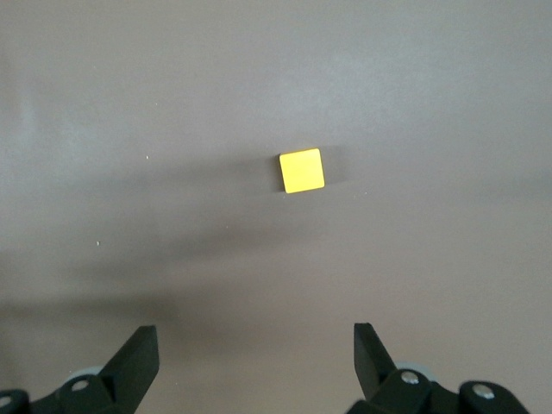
Please determine how far apart the point at (361,329) and the point at (279,55) are. Report lengths in centimetres.
=> about 38.2 centimetres
Please determine how far apart the point at (153,128) and the point at (231,329) are. Report lengths in centimetres.
=> about 32.4 centimetres
Please determine how far apart the point at (291,80) and the point at (99,136) are. Report lengths in centimetres.
=> about 27.6 centimetres
Now determine: the point at (361,329) or the point at (153,128), which is farther from the camera?
=> the point at (153,128)
